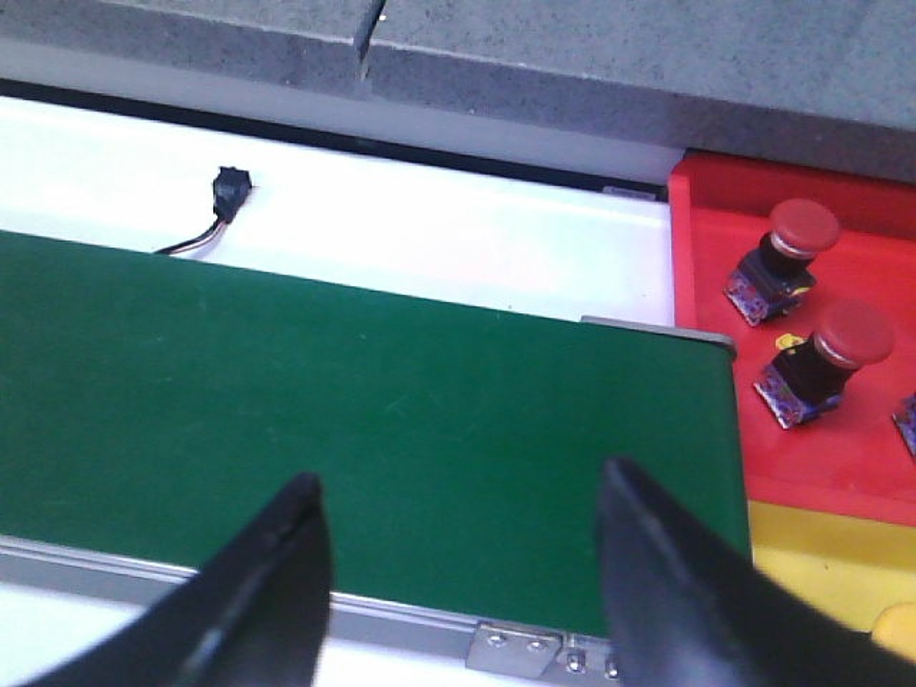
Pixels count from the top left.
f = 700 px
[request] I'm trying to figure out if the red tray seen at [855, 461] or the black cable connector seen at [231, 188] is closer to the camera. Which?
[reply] the red tray
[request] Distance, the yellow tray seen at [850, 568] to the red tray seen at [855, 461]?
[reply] 6.3 cm
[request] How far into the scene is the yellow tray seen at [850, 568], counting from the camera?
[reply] 35.8 cm
